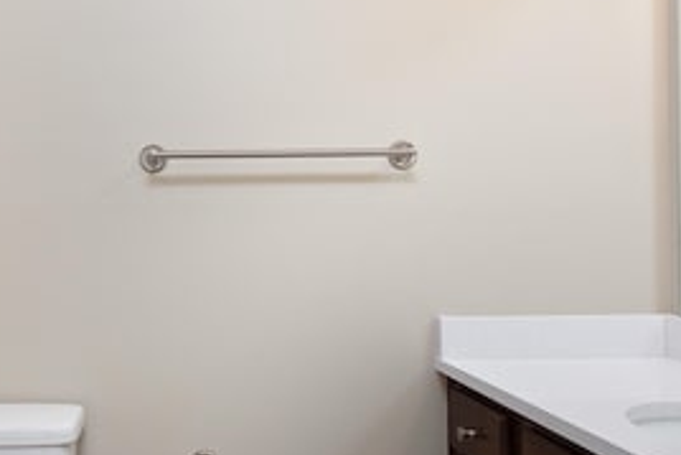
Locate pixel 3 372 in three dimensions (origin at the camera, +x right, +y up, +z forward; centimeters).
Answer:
(-80, -35, 156)

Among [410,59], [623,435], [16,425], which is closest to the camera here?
[623,435]

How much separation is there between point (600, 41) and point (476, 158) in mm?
409

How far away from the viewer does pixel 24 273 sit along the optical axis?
1575 mm

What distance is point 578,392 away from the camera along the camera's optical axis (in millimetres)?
1521

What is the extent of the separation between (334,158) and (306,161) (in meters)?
0.07

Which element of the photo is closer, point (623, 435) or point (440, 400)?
point (623, 435)

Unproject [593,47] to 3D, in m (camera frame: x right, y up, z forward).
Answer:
(0.57, 0.44, 1.91)

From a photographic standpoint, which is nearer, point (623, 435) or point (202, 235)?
point (623, 435)

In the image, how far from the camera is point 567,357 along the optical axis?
1.87 metres

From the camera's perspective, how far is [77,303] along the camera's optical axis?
1607 mm

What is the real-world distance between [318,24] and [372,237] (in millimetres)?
529

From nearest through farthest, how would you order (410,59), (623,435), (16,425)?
(623,435)
(16,425)
(410,59)

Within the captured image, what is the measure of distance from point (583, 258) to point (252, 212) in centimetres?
80

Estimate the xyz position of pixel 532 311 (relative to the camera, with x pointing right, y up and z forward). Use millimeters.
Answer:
(430, -200, 1883)

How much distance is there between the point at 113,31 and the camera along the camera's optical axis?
1.62 meters

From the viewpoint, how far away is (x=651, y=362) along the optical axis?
187cm

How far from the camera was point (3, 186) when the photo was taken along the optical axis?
1.56 m

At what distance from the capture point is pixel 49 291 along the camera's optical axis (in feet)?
5.22

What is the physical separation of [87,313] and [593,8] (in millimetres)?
1418

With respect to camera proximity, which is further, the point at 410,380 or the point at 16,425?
the point at 410,380

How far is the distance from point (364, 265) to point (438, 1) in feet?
2.16

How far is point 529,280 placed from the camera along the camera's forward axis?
1879 mm
